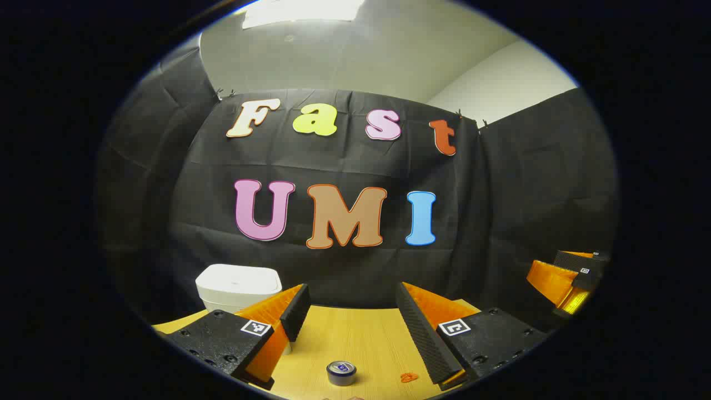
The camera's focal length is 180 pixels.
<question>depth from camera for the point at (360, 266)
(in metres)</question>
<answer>0.727 metres.</answer>
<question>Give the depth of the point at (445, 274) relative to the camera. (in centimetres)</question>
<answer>67.9 centimetres.</answer>
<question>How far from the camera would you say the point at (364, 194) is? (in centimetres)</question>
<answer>73.6 centimetres.</answer>
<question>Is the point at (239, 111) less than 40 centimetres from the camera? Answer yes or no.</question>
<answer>No.</answer>
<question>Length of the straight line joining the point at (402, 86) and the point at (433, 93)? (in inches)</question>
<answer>14.8 inches.</answer>
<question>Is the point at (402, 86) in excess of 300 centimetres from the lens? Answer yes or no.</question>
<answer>No.</answer>
